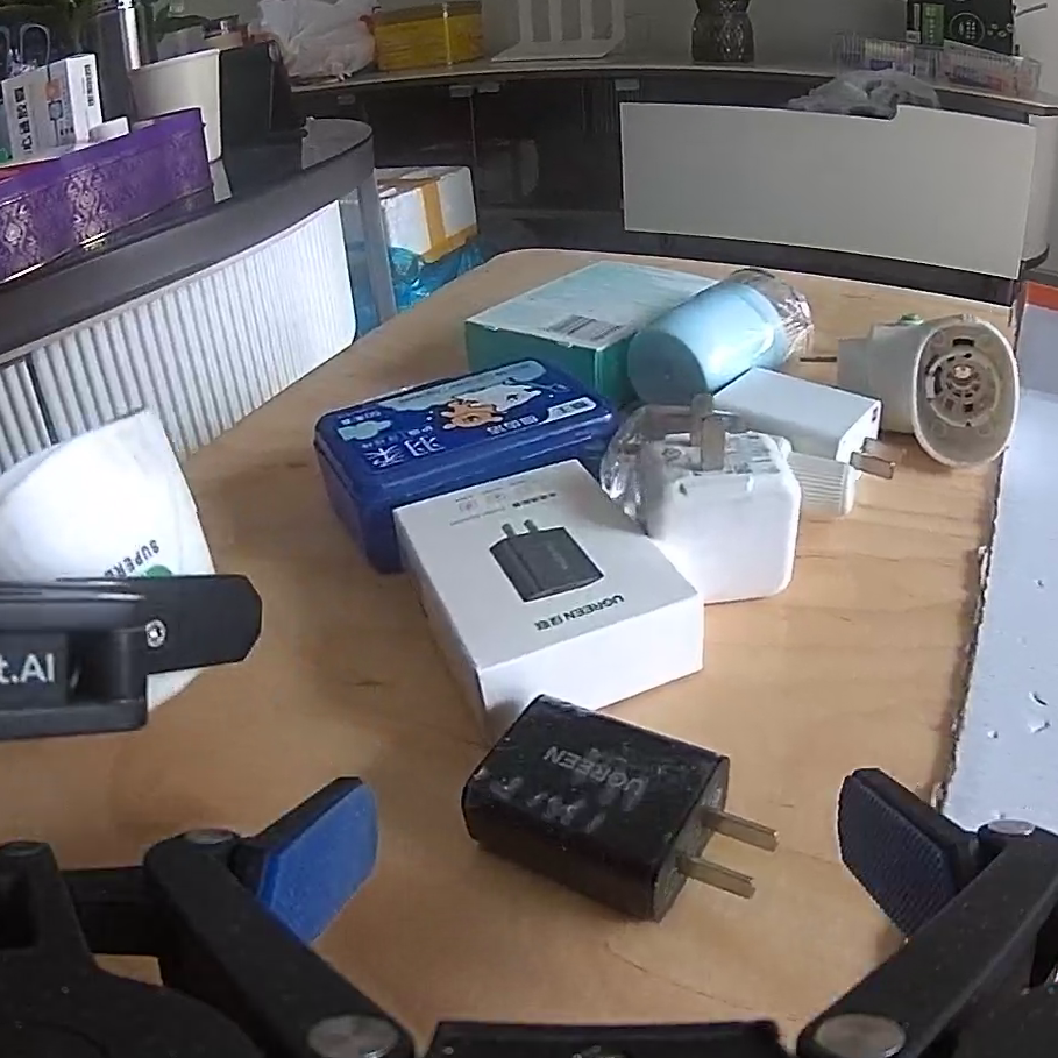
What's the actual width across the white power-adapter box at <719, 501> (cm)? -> 4.2cm
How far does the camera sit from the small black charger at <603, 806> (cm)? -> 15.4cm
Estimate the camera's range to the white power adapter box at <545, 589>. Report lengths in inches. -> 7.5in
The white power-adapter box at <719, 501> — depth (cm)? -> 21.2cm
